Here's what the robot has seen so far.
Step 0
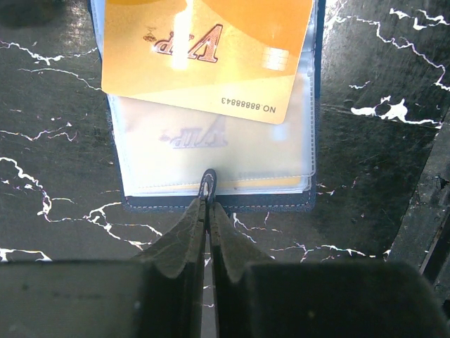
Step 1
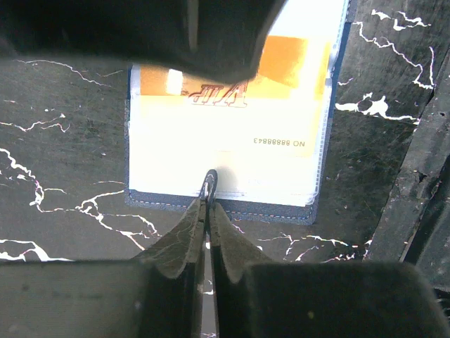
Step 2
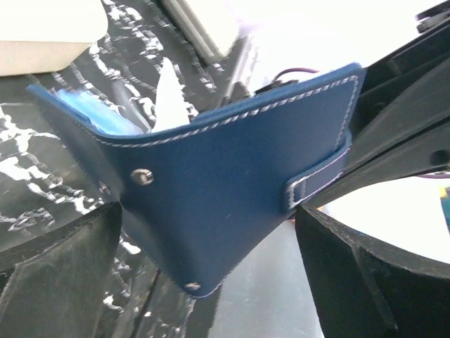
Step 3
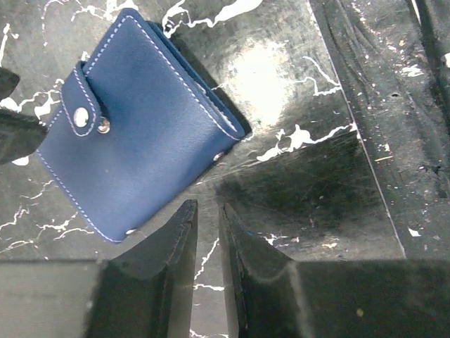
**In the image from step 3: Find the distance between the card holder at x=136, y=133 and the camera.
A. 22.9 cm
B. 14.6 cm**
B

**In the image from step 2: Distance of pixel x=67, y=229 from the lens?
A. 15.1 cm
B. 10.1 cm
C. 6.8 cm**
B

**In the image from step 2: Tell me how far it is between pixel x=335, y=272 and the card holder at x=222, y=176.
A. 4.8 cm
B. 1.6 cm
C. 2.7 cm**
A

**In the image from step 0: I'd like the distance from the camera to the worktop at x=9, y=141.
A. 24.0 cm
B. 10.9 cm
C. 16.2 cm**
C

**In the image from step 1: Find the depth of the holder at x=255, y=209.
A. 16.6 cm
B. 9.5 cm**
A

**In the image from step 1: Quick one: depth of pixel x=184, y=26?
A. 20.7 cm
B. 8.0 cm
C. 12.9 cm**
B

